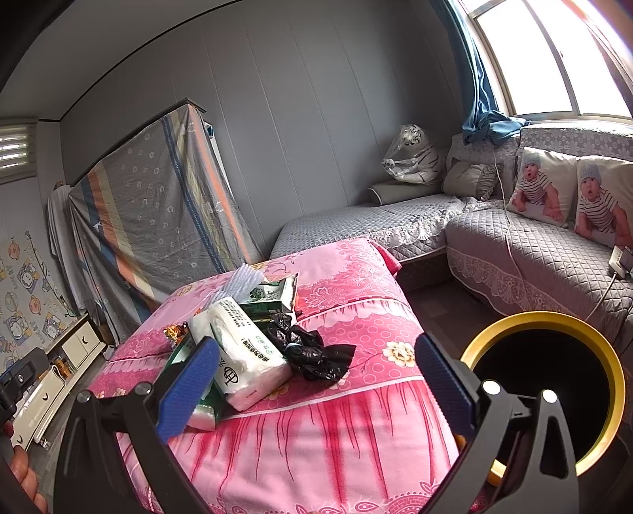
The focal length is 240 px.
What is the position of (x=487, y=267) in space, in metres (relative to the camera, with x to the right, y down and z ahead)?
(0.679, -0.007, 0.797)

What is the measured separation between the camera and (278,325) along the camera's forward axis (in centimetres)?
31.4

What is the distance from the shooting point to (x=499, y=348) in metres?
0.269

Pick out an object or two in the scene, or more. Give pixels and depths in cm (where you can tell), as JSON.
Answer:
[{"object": "tissue packs", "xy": [241, 356], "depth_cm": 25.3}, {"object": "white ribbed sheet", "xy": [245, 277], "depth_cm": 41.2}, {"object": "grey quilted sofa", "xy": [515, 253], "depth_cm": 62.5}, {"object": "crumpled black plastic bag", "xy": [313, 349], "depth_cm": 28.6}, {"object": "green carton", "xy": [273, 295], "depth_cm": 41.5}, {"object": "yellow-rimmed bin", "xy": [605, 356]}]

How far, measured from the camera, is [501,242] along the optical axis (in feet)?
2.298

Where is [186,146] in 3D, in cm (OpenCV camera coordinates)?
(-86.5, -81.1, 129.8)

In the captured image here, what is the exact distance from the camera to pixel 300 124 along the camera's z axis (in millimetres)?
1773

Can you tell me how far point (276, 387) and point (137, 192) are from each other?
181.0cm

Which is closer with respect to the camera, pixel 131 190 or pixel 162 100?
pixel 131 190

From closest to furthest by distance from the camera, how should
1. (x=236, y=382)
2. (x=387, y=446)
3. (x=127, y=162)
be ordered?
(x=387, y=446) < (x=236, y=382) < (x=127, y=162)

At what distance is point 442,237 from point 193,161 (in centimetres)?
156.9

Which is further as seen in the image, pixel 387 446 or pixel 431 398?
pixel 431 398

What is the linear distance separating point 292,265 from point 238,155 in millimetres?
1605

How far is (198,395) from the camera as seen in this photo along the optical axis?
8.4 centimetres

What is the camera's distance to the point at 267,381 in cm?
25.6

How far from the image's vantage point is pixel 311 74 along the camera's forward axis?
1602 millimetres

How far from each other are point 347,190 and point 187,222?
51.62 inches

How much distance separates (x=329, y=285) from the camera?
485 millimetres
